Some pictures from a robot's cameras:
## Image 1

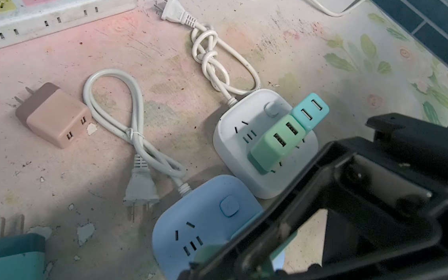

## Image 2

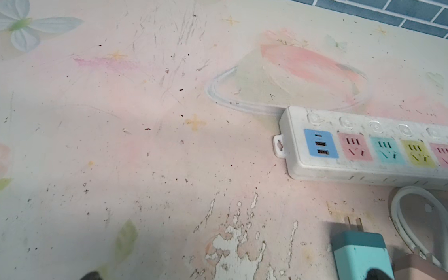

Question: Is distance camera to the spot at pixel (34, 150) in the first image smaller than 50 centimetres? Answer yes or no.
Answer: yes

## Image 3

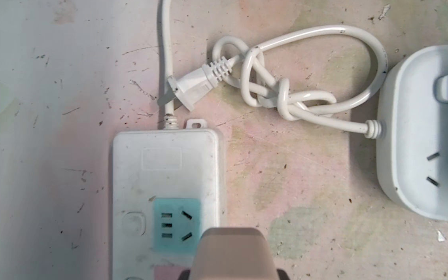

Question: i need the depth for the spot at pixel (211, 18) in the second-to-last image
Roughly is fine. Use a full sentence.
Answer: The camera is separated from the spot at pixel (211, 18) in the second-to-last image by 43 centimetres.

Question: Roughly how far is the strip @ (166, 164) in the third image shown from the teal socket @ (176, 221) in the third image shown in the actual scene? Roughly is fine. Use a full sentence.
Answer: In the real scene, the strip @ (166, 164) in the third image shown and the teal socket @ (176, 221) in the third image shown are separated by 4 centimetres, point to point.

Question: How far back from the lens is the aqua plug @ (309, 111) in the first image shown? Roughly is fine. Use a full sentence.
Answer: The image puts the aqua plug @ (309, 111) in the first image shown at a depth of 25 centimetres.

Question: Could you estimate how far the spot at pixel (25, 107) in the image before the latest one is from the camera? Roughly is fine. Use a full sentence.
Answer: The spot at pixel (25, 107) in the image before the latest one is at a depth of 28 centimetres.

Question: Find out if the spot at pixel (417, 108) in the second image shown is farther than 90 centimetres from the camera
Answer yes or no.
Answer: no

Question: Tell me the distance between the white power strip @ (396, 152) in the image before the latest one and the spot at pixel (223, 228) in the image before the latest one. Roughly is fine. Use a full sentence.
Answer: The estimated distance from the spot at pixel (223, 228) in the image before the latest one to the white power strip @ (396, 152) in the image before the latest one is 22 centimetres.

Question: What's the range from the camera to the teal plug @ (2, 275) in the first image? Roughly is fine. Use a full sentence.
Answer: The teal plug @ (2, 275) in the first image is at a depth of 19 centimetres.

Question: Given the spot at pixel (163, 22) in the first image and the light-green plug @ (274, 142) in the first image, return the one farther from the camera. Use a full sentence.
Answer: Of the two, the spot at pixel (163, 22) in the first image and the light-green plug @ (274, 142) in the first image, the farther is the spot at pixel (163, 22) in the first image.

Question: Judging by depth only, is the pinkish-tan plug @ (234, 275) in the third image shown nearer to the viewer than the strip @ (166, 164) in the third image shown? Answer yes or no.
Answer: yes

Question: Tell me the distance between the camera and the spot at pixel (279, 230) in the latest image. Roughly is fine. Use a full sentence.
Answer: Looking through the camera, the spot at pixel (279, 230) in the latest image is about 20 centimetres away.

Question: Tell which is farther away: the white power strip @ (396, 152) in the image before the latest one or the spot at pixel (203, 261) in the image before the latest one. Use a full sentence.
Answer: Comparing how far the white power strip @ (396, 152) in the image before the latest one and the spot at pixel (203, 261) in the image before the latest one are from the camera, the farther is the white power strip @ (396, 152) in the image before the latest one.

